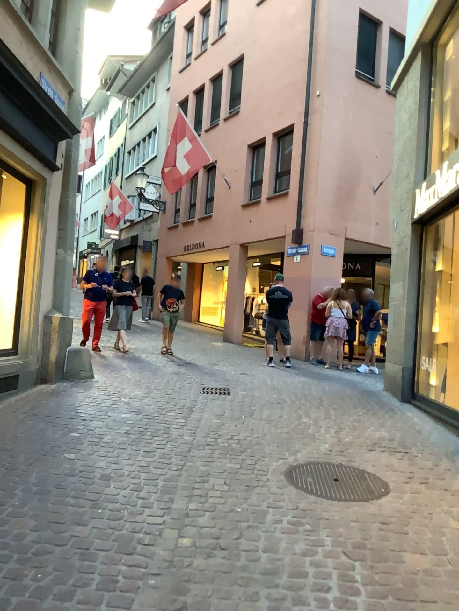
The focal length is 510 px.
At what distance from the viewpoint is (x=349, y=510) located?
306 cm

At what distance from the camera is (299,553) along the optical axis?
2.50m

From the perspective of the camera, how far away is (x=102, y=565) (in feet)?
7.53

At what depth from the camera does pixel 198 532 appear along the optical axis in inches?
105

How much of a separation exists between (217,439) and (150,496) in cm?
134

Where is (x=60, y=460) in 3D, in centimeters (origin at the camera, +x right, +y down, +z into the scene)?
(-117, 112, 351)

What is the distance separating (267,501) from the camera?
10.3 ft

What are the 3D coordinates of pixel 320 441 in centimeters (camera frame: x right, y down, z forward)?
(81, 126, 447)

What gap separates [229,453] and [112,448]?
0.91m

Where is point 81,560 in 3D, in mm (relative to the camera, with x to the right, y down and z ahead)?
(-671, 1195, 2311)

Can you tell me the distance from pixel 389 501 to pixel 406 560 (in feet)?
2.53

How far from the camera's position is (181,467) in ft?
11.9

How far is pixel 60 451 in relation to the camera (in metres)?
3.69

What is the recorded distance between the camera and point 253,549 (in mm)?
2529

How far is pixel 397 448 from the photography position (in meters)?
4.38
